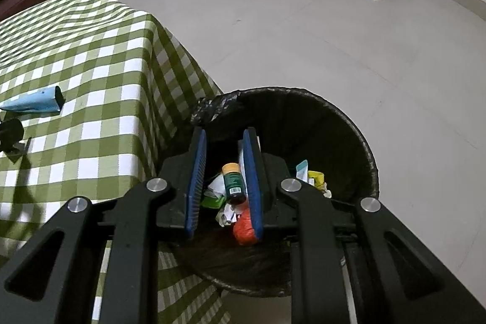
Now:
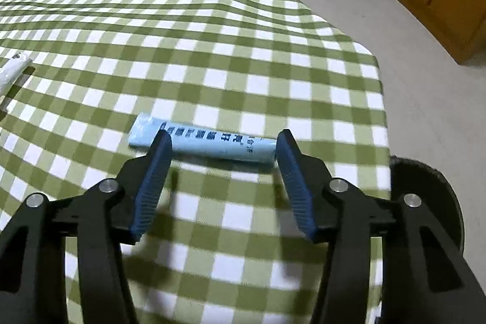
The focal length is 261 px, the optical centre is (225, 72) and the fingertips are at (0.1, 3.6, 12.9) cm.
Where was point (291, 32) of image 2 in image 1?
[94, 26]
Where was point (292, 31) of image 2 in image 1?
[96, 25]
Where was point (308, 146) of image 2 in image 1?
[76, 90]
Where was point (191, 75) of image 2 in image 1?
[26, 77]
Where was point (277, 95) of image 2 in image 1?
[66, 67]
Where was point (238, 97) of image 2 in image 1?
[47, 78]
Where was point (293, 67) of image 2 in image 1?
[79, 46]
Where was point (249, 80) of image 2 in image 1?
[53, 66]
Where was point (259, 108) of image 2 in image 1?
[56, 79]
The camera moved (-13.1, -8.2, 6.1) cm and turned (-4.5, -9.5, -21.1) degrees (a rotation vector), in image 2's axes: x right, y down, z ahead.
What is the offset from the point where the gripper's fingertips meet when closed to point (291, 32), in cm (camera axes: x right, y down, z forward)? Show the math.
Match in image 1: (94, 26)
Lens distortion: too large to triangulate
Depth by eye ≈ 22.3 cm
Right of the camera ≈ 5.9 cm
Down from the camera ≈ -3.6 cm
Offset = (right, down, depth) - fingertips = (5.9, -3.6, 22.3) - (0.1, 3.6, 12.9) = (5.8, -7.2, 9.4) cm
Is that point where the fingertips would close? no
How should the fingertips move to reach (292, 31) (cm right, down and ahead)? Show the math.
Match in image 1: (96, 25)
Lens distortion: too large to triangulate
Depth by eye ≈ 22.6 cm
Right of the camera ≈ 6.0 cm
Down from the camera ≈ -3.7 cm
Offset = (right, down, depth) - fingertips = (6.0, -3.7, 22.6) - (0.1, 3.6, 12.9) = (5.9, -7.3, 9.7) cm
Is that point where the fingertips would close? no
